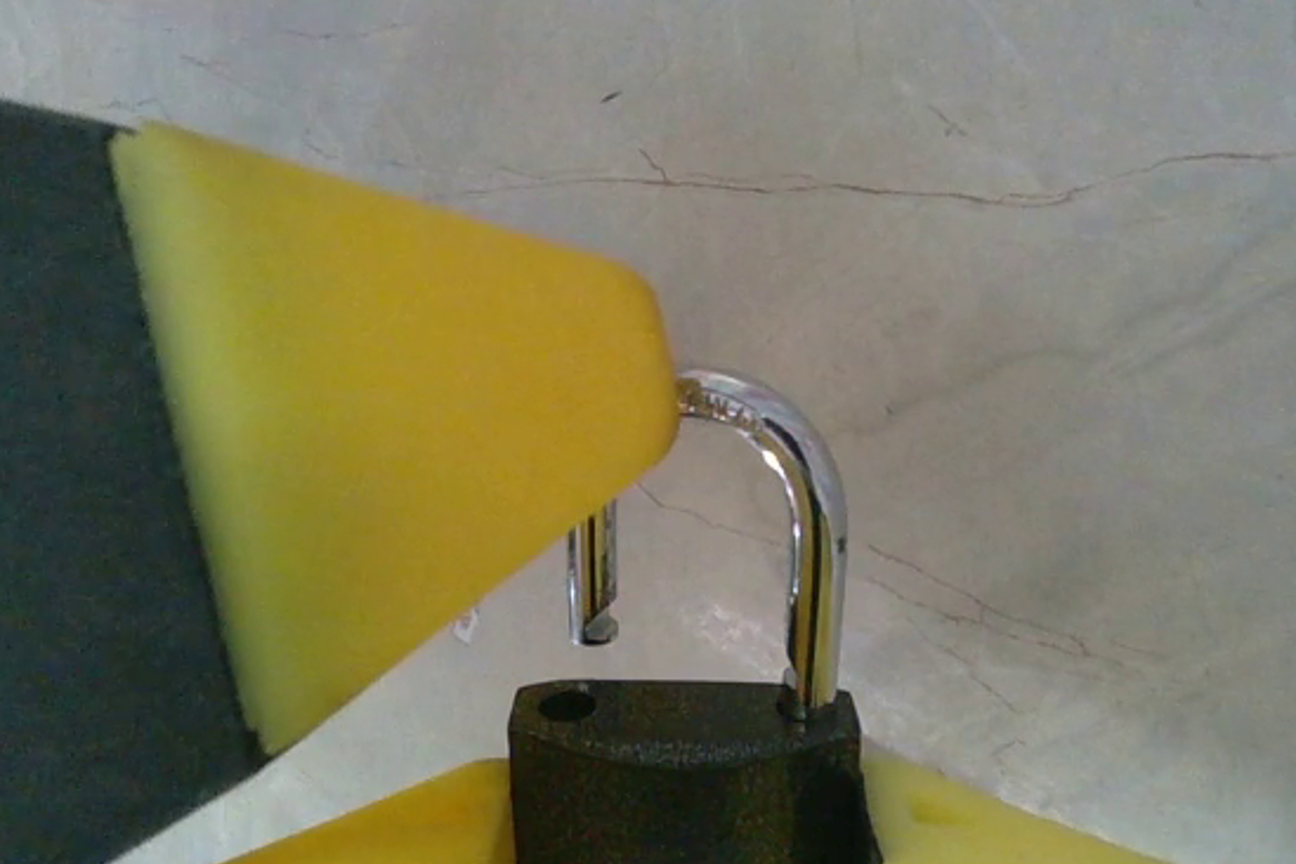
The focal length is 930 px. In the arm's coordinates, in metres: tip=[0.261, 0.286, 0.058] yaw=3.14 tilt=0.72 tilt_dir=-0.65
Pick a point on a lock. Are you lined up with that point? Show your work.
Lock: pixel (681, 839)
Spot straight below the gripper: (683, 813)
Error right in the picture ≈ 0.008 m
Error up in the picture ≈ 0.004 m
Picture right, in the arm's axes = (cos(yaw), sin(yaw)) = (cos(3.14), sin(3.14)) = (-1.000, 0.002)
Picture up, in the arm's axes = (-sin(yaw), cos(yaw)) = (-0.002, -1.000)
Move = error right × picture right + error up × picture up = 0.008 × (-1.000, 0.002) + 0.004 × (-0.002, -1.000) = (-0.008, -0.004) m
Target = tip + move = (0.261, 0.286) + (-0.008, -0.004) = (0.253, 0.282) m
Length of the move = √((-0.008)² + (-0.004)²) = 0.009 m
Lined up (within 0.02 m)? 0.009 < 0.02, so yes
